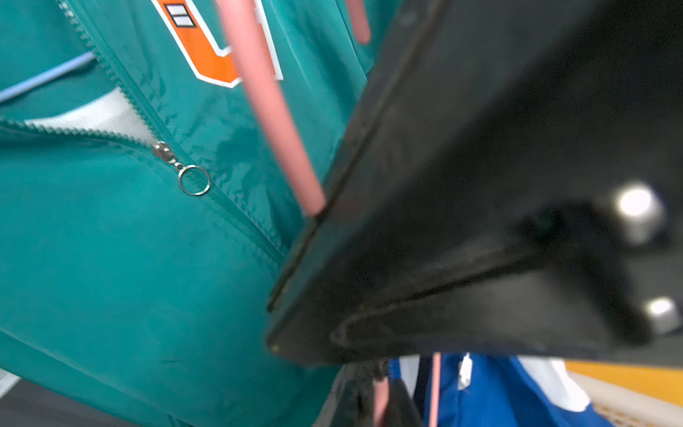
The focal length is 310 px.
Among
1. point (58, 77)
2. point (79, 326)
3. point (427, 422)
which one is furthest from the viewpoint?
point (79, 326)

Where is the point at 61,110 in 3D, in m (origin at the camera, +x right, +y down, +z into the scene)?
(-0.172, -0.060, 0.213)

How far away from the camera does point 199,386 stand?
0.921ft

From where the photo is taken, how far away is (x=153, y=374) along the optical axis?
26.7 centimetres

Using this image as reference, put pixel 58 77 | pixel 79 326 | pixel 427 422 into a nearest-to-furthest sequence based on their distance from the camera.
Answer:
pixel 427 422 < pixel 58 77 < pixel 79 326

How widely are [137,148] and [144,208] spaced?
39 mm

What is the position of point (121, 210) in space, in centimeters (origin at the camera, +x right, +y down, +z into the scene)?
(-14.7, -0.2, 22.6)

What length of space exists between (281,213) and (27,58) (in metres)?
0.182

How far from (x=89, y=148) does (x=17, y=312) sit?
0.114m

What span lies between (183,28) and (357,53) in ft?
0.364

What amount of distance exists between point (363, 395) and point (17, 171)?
0.778 ft

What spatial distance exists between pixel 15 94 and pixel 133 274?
11.9 centimetres

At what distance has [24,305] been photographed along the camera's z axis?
8.86 inches

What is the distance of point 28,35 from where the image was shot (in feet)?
0.639

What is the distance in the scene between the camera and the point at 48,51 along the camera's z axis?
0.656ft

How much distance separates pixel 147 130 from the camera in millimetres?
222

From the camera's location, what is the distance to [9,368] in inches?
10.08

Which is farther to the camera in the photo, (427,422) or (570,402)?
(570,402)

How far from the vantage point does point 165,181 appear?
231 millimetres

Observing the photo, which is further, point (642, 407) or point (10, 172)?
point (642, 407)

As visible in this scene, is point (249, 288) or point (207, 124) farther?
point (249, 288)

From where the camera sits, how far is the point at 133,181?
0.736ft

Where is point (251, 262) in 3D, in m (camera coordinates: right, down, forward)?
(-0.074, 0.039, 0.271)
